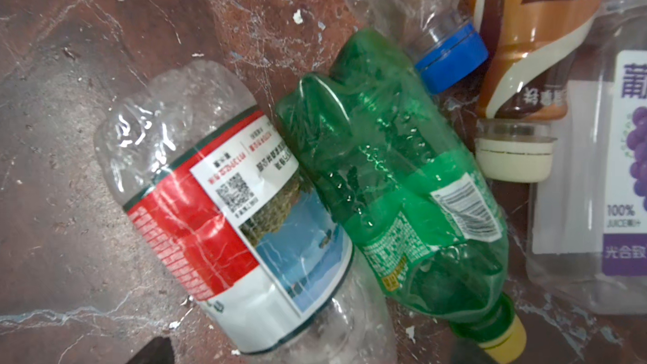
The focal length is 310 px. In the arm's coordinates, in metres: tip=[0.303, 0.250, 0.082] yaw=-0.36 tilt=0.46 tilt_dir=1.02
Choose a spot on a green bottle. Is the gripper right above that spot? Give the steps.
Green bottle: at (393, 192)
Spot straight below the gripper: (300, 335)
Offset right in the image ≈ 0.042 m
Offset up in the image ≈ 0.042 m
Image right, in the arm's axes = (cos(yaw), sin(yaw)) = (cos(-0.36), sin(-0.36)) = (0.936, -0.352)
Image up, in the arm's axes = (-sin(yaw), cos(yaw)) = (0.352, 0.936)
Move = offset right * image right + offset up * image up = 0.042 * (0.936, -0.352) + 0.042 * (0.352, 0.936) = (0.054, 0.025) m
Goal = tip + move = (0.303, 0.250) + (0.054, 0.025) = (0.357, 0.275) m
Distance to move = sqrt(0.054^2 + 0.025^2) = 0.060 m
Lined up (within 0.02 m)? 0.060 >= 0.02, so no
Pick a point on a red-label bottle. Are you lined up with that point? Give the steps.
Red-label bottle: at (230, 221)
Spot straight below the gripper: (300, 335)
Offset right in the image ≈ -0.021 m
Offset up in the image ≈ 0.037 m
Image right, in the arm's axes = (cos(yaw), sin(yaw)) = (cos(-0.36), sin(-0.36)) = (0.936, -0.352)
Image up, in the arm's axes = (-sin(yaw), cos(yaw)) = (0.352, 0.936)
Move = offset right * image right + offset up * image up = -0.021 * (0.936, -0.352) + 0.037 * (0.352, 0.936) = (-0.007, 0.042) m
Goal = tip + move = (0.303, 0.250) + (-0.007, 0.042) = (0.296, 0.292) m
Distance to move = sqrt((-0.007)^2 + 0.042^2) = 0.043 m
Lined up (within 0.02 m)? 0.043 >= 0.02, so no
